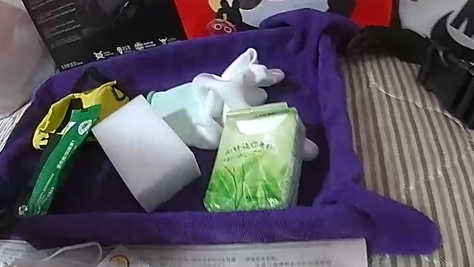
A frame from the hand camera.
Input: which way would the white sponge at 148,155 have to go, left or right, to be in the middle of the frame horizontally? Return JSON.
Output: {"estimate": "right"}
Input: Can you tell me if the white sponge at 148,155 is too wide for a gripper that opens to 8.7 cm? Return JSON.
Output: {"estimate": false}
